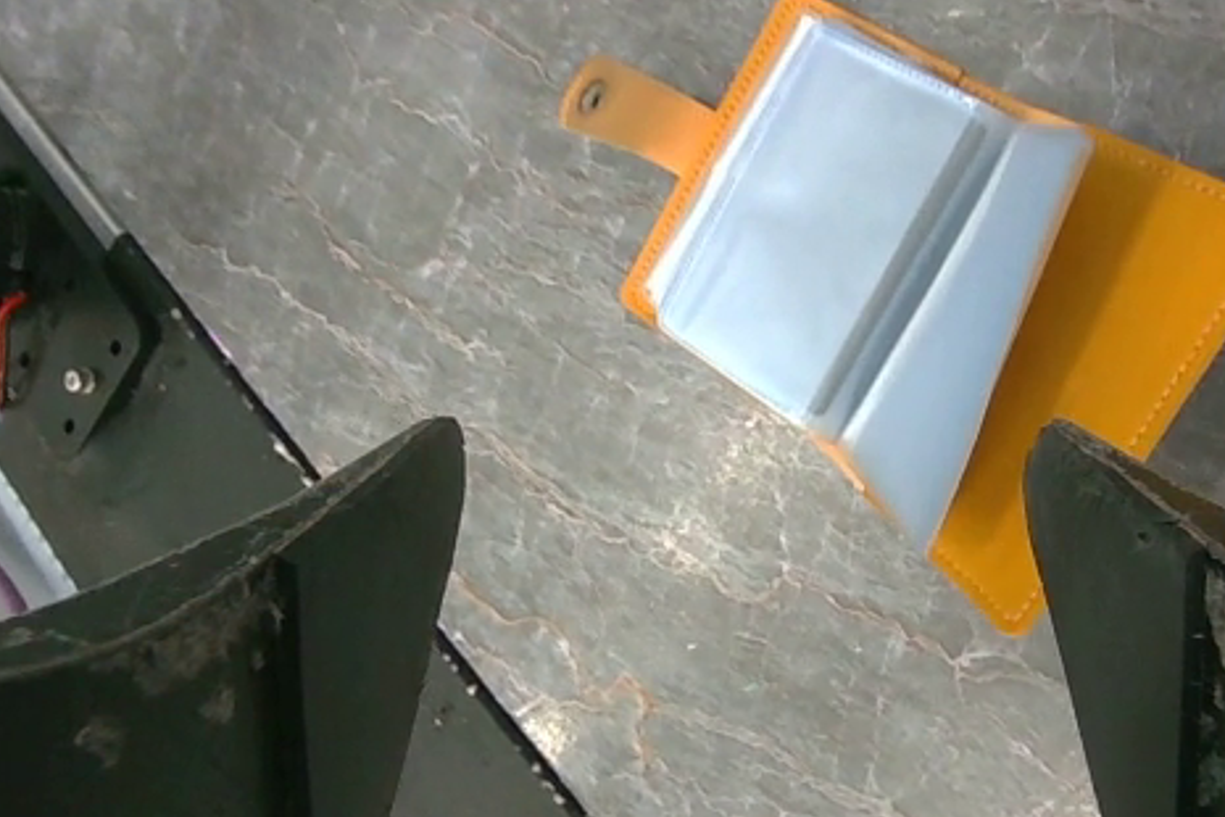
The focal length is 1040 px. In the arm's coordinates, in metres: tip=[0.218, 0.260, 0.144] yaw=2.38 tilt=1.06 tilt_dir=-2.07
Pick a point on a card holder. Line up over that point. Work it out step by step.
Card holder: pixel (1155, 251)
Spot straight below the gripper: (920, 441)
Offset right in the picture ≈ 0.054 m
Offset up in the picture ≈ 0.039 m
Picture right, in the arm's axes = (cos(yaw), sin(yaw)) = (cos(2.38), sin(2.38)) = (-0.724, 0.690)
Picture up, in the arm's axes = (-sin(yaw), cos(yaw)) = (-0.690, -0.724)
Move = offset right × picture right + offset up × picture up = 0.054 × (-0.724, 0.690) + 0.039 × (-0.690, -0.724) = (-0.066, 0.009) m
Goal = tip + move = (0.218, 0.260) + (-0.066, 0.009) = (0.152, 0.269) m
Length of the move = √((-0.066)² + 0.009²) = 0.067 m
Lined up before moving (within 0.02 m)? 0.067 ≥ 0.02, so no
